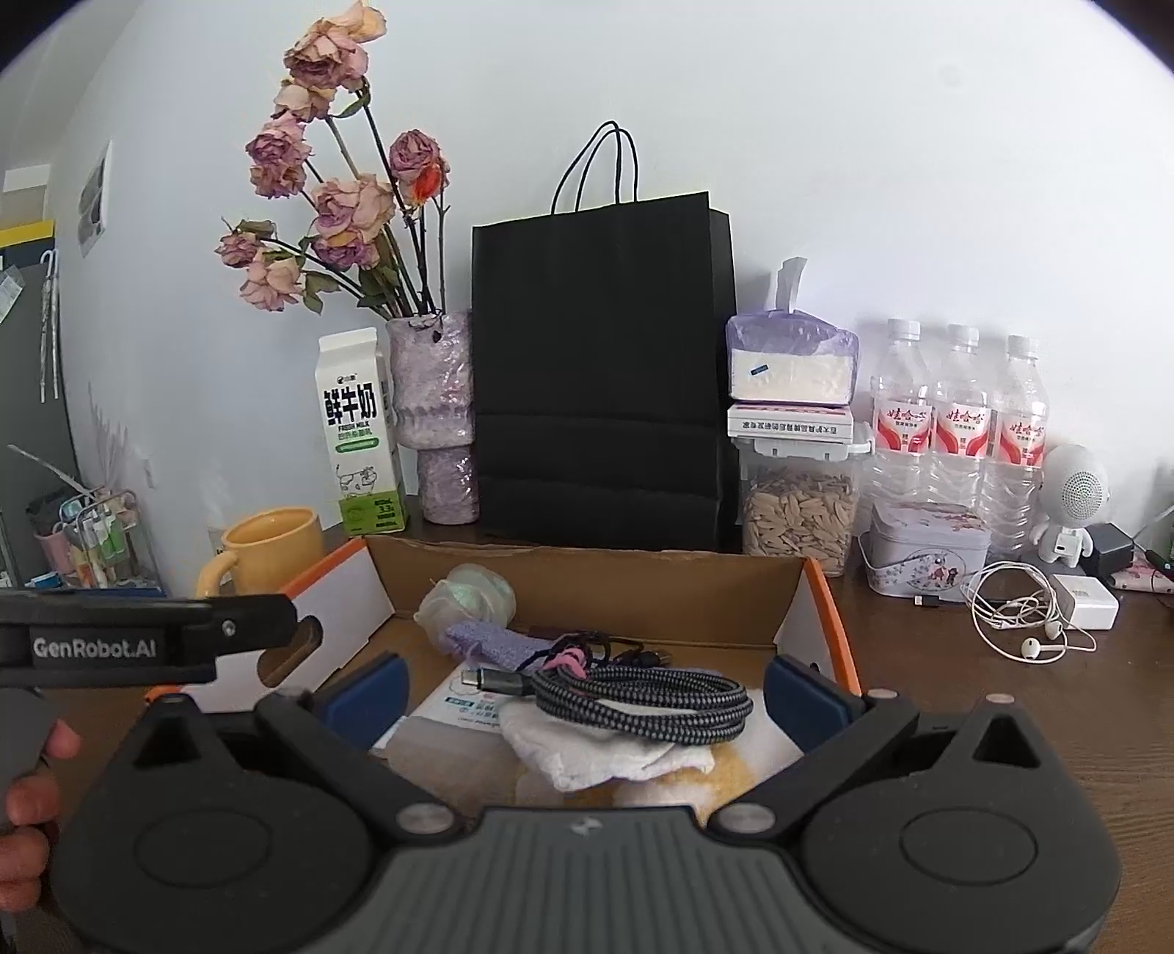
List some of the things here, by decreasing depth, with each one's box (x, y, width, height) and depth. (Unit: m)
- flower vase: [418, 446, 61, 79], 0.602 m
- milk carton: [316, 328, 90, 208], 0.534 m
- flower vase: [387, 312, 87, 139], 0.533 m
- black paper bag: [473, 193, 264, 356], 0.484 m
- clear plastic food container: [736, 425, 136, 151], 0.429 m
- clear plastic water bottle: [867, 318, 66, 183], 0.427 m
- clear plastic water bottle: [927, 324, 64, 187], 0.408 m
- yellow mug: [195, 507, 130, 91], 0.390 m
- clear plastic water bottle: [980, 335, 69, 223], 0.377 m
- open cardboard box: [344, 536, 516, 171], 0.350 m
- white wired earphones: [961, 561, 136, 103], 0.329 m
- coiled black braided cable: [531, 665, 222, 81], 0.186 m

